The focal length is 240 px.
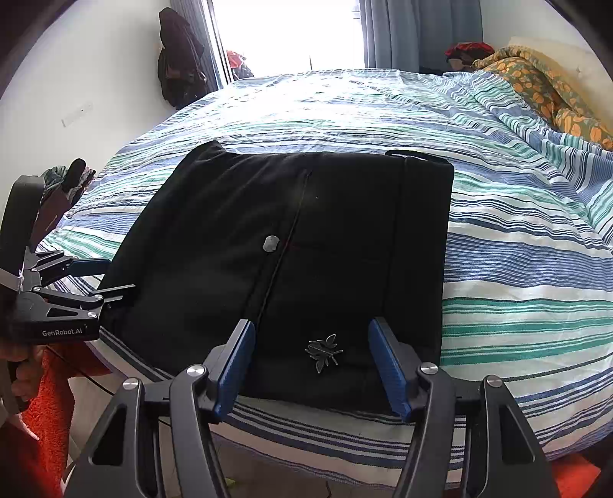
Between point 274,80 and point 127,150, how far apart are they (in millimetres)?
1049

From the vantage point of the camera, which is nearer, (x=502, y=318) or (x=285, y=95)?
(x=502, y=318)

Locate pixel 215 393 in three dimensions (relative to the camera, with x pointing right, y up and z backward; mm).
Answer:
(-31, -43, -65)

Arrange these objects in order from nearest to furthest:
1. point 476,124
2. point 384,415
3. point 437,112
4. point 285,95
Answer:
point 384,415, point 476,124, point 437,112, point 285,95

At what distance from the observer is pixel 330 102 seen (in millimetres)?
577

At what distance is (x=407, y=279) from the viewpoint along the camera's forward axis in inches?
4.80

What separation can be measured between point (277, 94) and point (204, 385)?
3.346 feet

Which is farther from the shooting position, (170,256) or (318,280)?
(170,256)

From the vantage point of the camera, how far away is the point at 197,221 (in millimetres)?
180

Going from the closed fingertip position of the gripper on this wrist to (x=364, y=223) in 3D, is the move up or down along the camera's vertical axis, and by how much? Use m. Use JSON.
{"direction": "up", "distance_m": 0.060}

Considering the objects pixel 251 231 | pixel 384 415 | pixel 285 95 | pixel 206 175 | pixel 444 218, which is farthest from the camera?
pixel 285 95

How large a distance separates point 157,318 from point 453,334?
211mm

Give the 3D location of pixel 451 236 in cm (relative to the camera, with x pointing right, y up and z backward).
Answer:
(12.6, 2.4, -18.1)

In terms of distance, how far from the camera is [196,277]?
15.6cm

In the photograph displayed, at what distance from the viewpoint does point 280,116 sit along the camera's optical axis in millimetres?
498

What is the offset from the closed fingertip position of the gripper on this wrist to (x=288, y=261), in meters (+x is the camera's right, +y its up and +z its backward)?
(-0.013, 0.037, -0.008)

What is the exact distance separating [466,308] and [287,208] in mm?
143

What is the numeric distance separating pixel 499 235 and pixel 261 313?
8.66 inches

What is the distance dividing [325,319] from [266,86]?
137.2 cm

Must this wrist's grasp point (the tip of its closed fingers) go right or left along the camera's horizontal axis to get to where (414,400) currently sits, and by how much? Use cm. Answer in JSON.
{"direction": "right", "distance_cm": 3.3}

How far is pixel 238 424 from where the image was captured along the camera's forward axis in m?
0.112

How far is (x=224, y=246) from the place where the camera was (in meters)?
0.160

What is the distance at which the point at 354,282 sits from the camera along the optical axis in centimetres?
12.5

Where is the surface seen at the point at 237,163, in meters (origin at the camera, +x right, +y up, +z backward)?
(-0.066, 0.091, -0.196)

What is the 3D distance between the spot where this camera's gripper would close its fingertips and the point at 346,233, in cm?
5.8

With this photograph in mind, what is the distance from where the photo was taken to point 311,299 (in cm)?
12.5

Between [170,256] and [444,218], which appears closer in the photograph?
[444,218]
